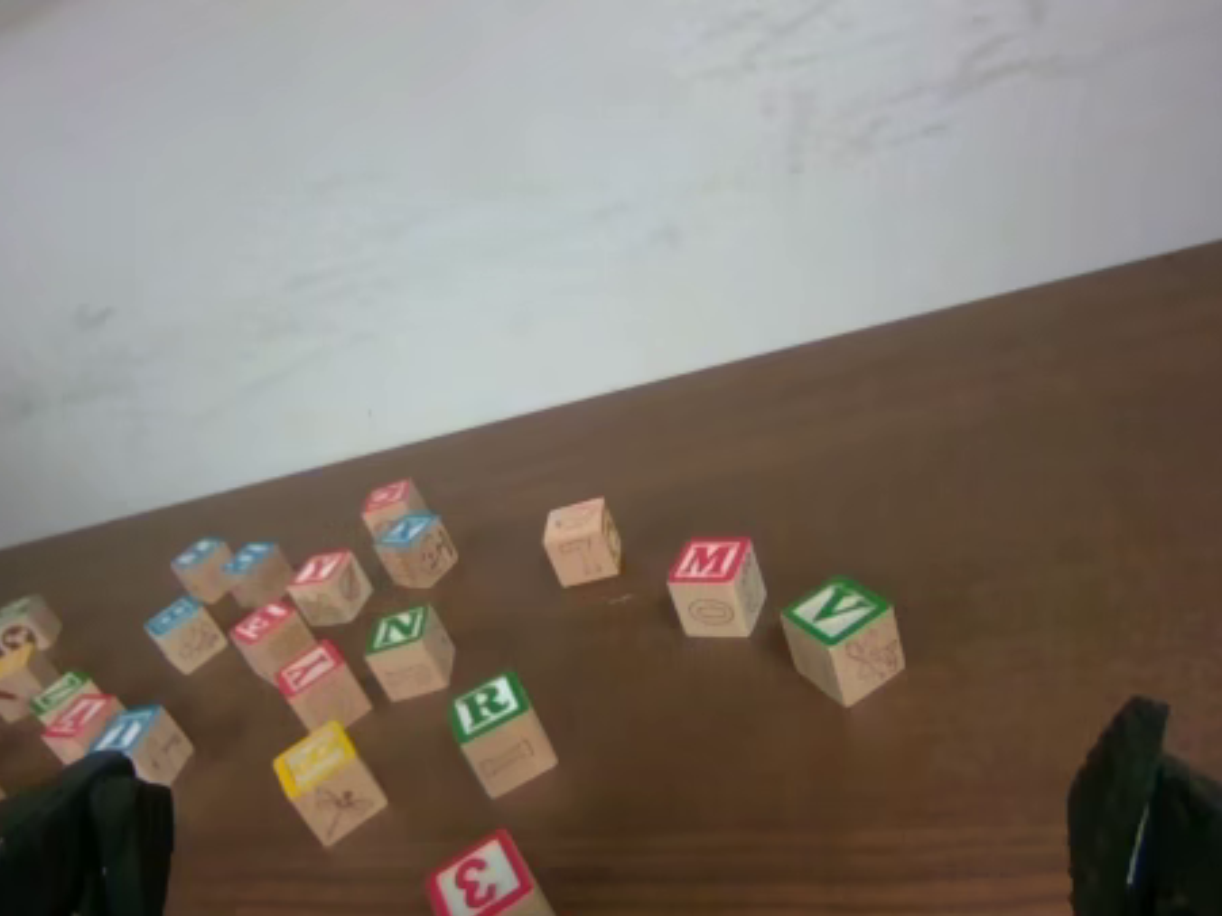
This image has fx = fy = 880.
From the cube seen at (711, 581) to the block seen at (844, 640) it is 2.7 inches.
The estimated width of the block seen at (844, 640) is 1.6 inches.
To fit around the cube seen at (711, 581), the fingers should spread 1.5 inches.
